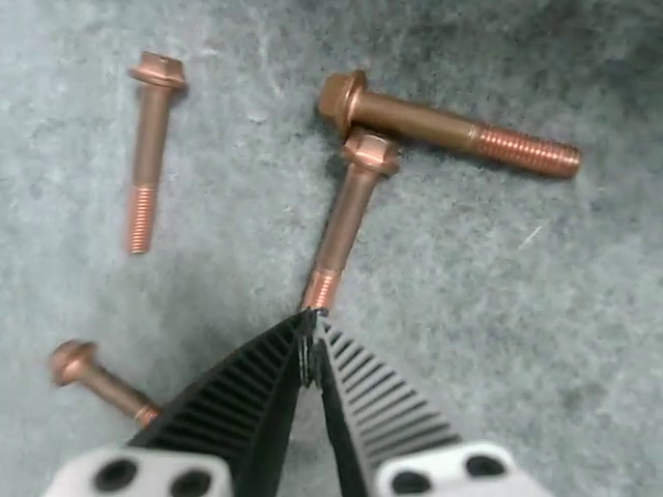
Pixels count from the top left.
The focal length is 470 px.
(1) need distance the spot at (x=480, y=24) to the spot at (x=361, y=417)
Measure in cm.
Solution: 11.3 centimetres
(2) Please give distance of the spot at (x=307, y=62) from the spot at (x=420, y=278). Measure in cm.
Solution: 8.0 centimetres
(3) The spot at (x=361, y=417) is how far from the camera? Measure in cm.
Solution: 8.7 centimetres
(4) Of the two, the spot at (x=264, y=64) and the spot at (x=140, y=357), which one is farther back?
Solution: The spot at (x=140, y=357)
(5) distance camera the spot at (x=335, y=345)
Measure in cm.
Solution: 11.1 centimetres
